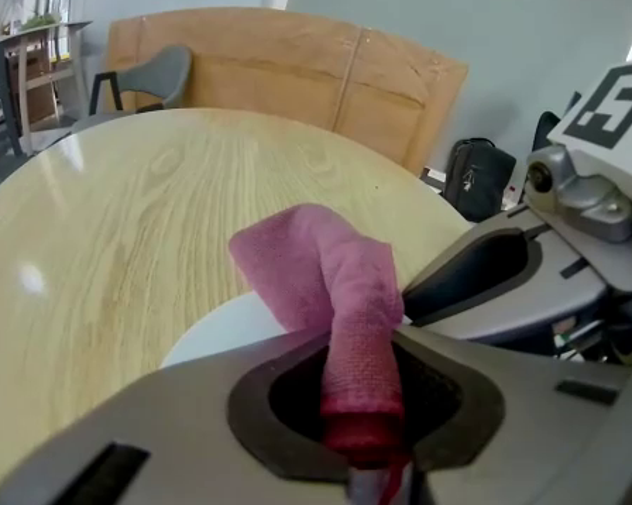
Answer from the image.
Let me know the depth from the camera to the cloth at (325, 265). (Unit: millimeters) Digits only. 123
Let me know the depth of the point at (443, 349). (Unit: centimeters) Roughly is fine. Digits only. 7
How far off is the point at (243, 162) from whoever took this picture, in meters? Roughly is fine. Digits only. 0.24
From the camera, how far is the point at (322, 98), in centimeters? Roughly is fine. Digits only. 69
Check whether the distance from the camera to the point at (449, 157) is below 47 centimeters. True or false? False.
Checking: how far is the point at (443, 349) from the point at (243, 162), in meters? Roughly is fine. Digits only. 0.26
